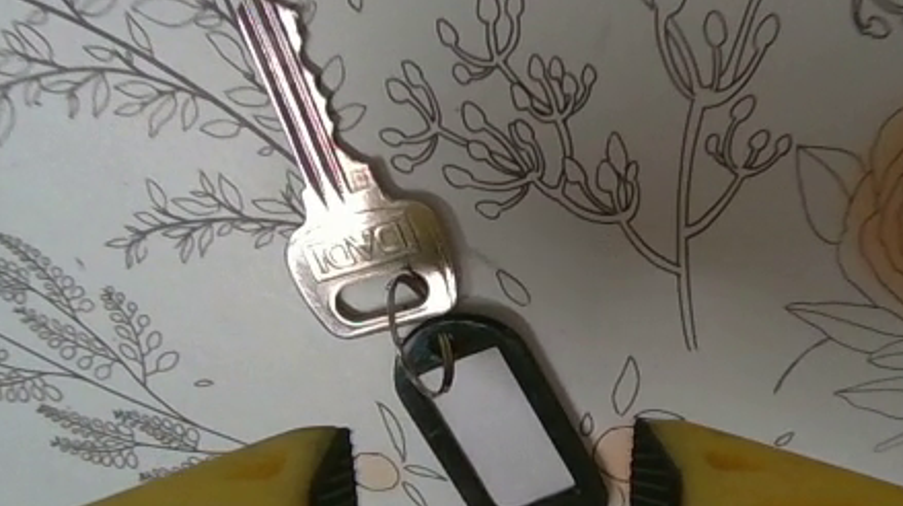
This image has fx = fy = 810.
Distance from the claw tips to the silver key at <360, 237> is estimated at 0.040 m.
